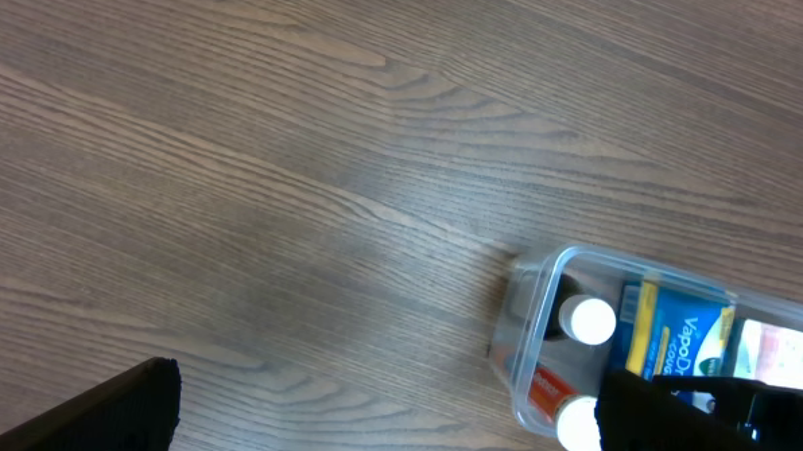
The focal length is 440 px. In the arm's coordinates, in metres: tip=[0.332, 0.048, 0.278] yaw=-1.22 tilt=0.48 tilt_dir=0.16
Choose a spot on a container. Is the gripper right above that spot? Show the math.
Container: pixel (602, 268)
Going straight down, the gripper lands at: (353, 274)
Gap right in the image ≈ 0.227 m
Gap up in the image ≈ 0.005 m
Image right, in the arm's axes = (cos(yaw), sin(yaw)) = (cos(-1.22), sin(-1.22)) = (0.344, -0.939)
Image up, in the arm's axes = (-sin(yaw), cos(yaw)) = (0.939, 0.344)
Move = gap right × image right + gap up × image up = 0.227 × (0.344, -0.939) + 0.005 × (0.939, 0.344) = (0.083, -0.211) m
Target = tip + move = (0.332, 0.048) + (0.083, -0.211) = (0.415, -0.163) m
Distance to move = √(0.083² + (-0.211)²) = 0.227 m
Lined up (within 0.02 m)? 0.227 ≥ 0.02, so no
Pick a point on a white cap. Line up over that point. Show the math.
White cap: pixel (588, 315)
Going straight down, the gripper lands at: (353, 274)
Gap right in the image ≈ 0.146 m
Gap up in the image ≈ -0.016 m
Image right, in the arm's axes = (cos(yaw), sin(yaw)) = (cos(-1.22), sin(-1.22)) = (0.344, -0.939)
Image up, in the arm's axes = (-sin(yaw), cos(yaw)) = (0.939, 0.344)
Move = gap right × image right + gap up × image up = 0.146 × (0.344, -0.939) + (-0.016) × (0.939, 0.344) = (0.035, -0.143) m
Target = tip + move = (0.332, 0.048) + (0.035, -0.143) = (0.367, -0.095) m
Distance to move = √(0.035² + (-0.143)²) = 0.147 m
Lined up to begin with (within 0.02 m)? 0.147 ≥ 0.02, so no
